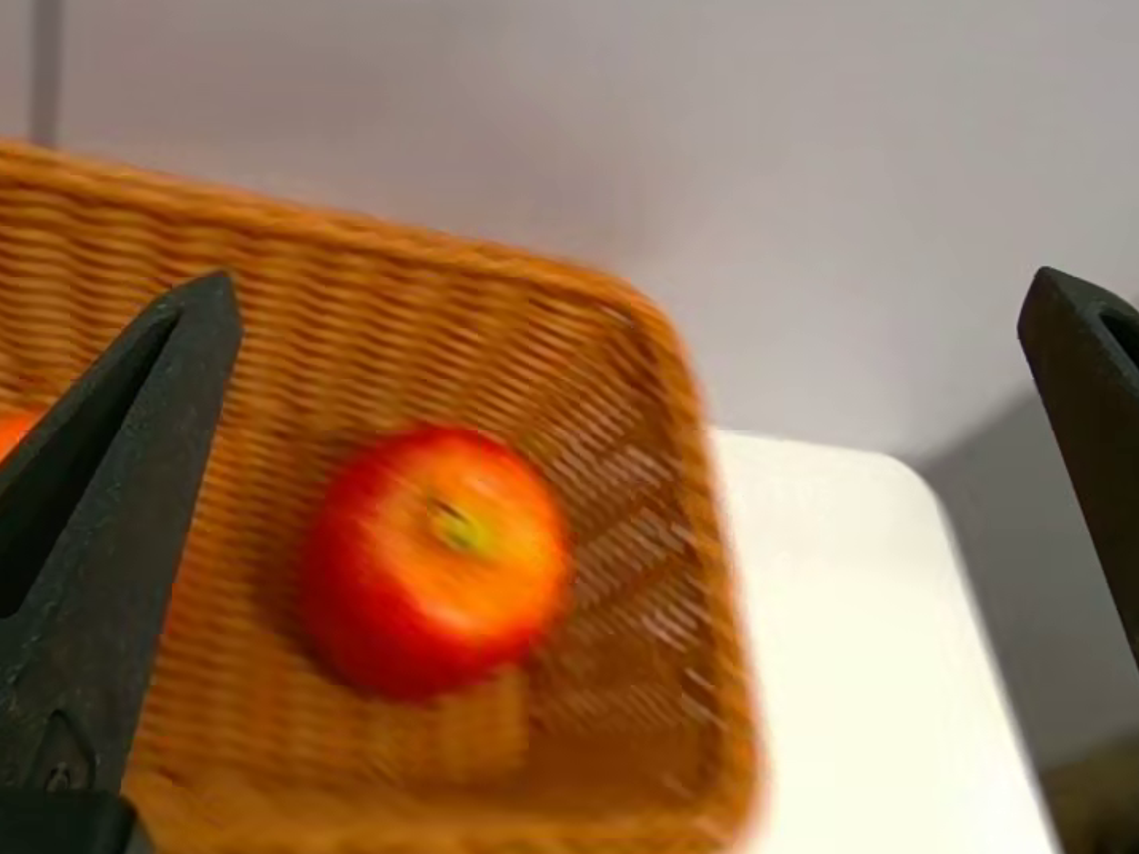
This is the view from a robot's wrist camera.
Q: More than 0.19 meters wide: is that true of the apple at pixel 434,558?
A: No.
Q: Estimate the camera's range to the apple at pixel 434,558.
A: Roughly 28.1 centimeters.
